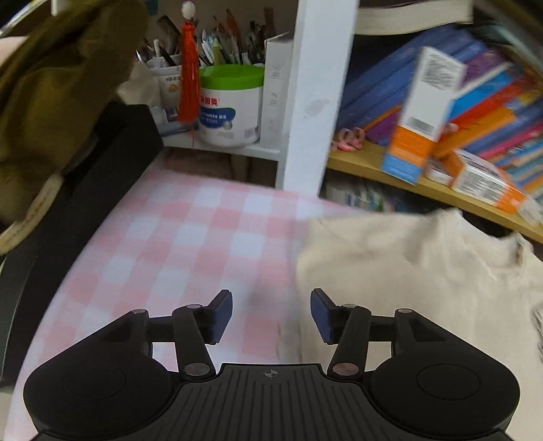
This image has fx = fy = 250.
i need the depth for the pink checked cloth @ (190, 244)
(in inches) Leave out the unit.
7.5
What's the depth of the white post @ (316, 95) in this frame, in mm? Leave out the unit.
208
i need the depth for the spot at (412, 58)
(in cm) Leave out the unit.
20.6
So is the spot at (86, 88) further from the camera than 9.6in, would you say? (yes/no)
No
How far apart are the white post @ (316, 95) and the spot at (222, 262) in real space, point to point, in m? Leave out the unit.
0.170
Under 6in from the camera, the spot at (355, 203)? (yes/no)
No
